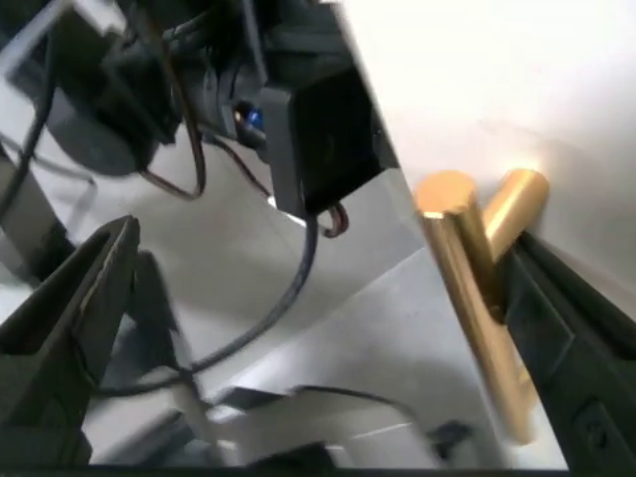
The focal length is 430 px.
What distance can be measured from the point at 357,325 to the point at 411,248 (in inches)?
7.34

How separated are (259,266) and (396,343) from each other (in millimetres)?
300

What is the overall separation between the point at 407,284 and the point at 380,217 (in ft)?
0.58

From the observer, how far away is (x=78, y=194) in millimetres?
557

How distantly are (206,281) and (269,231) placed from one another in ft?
0.46

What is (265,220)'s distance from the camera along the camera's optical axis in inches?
26.99

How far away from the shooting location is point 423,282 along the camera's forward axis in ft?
2.84

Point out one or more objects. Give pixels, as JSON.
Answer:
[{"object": "handle", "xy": [476, 292]}]

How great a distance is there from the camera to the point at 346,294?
85.6 centimetres

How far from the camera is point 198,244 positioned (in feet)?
2.20

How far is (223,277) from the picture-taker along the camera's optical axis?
727 mm

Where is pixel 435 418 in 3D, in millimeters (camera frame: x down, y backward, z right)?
(292, -728, 189)

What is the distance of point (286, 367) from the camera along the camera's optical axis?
90.5cm

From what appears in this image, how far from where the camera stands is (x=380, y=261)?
0.83 m

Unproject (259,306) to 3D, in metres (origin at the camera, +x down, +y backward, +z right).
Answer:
(0.126, -0.796, -0.108)
